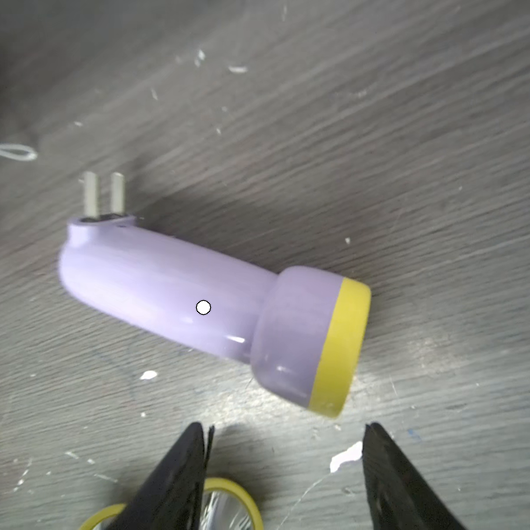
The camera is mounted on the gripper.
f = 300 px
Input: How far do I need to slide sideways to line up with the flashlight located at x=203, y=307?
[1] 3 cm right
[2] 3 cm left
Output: 2
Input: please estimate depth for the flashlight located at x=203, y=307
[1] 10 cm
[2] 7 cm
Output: 1
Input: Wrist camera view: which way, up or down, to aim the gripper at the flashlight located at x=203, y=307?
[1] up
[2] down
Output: 1
